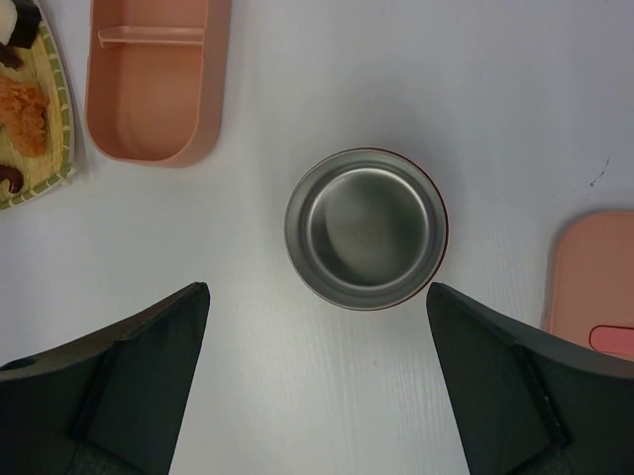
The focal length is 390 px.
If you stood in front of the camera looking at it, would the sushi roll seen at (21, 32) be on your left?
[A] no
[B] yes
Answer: A
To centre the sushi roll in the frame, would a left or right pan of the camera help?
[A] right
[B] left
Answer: B
